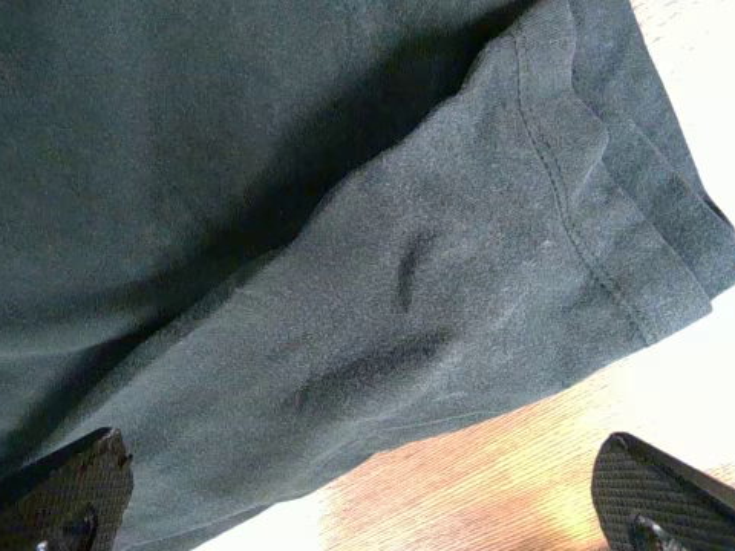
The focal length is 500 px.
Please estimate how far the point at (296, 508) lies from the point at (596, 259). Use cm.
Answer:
~17.6 cm.
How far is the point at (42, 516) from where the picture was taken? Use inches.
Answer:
~2.7 in.
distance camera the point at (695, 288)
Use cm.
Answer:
~16.5 cm.
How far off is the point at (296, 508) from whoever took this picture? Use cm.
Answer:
~23.7 cm.
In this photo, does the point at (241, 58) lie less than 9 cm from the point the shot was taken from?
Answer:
No.
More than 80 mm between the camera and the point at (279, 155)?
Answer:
Yes.
